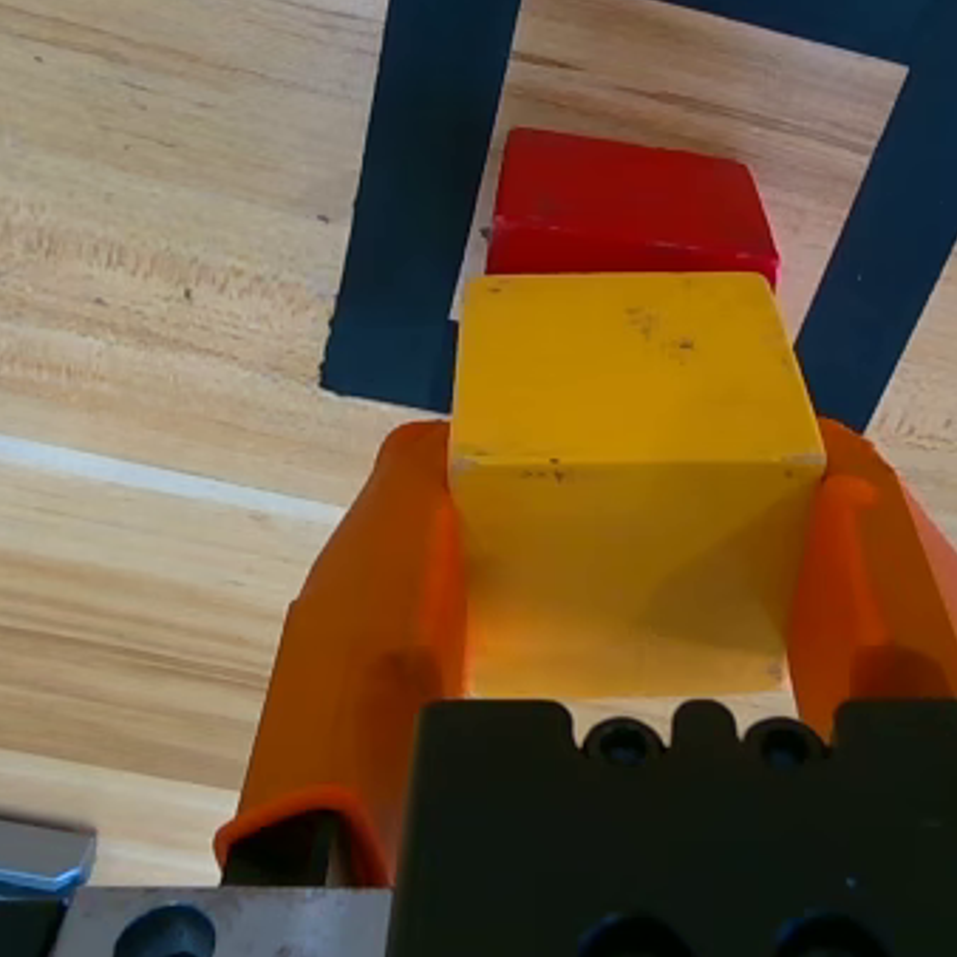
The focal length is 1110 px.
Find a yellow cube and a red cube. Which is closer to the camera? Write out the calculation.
Yellow cube: at (638, 445), depth ≈ 12.0 cm
Red cube: at (587, 205), depth ≈ 15.8 cm
Compare the depths: 12.0 < 15.8
Closer to the camera: yellow cube
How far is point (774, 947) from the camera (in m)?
0.06
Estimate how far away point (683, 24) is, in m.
0.17
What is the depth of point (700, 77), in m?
0.18
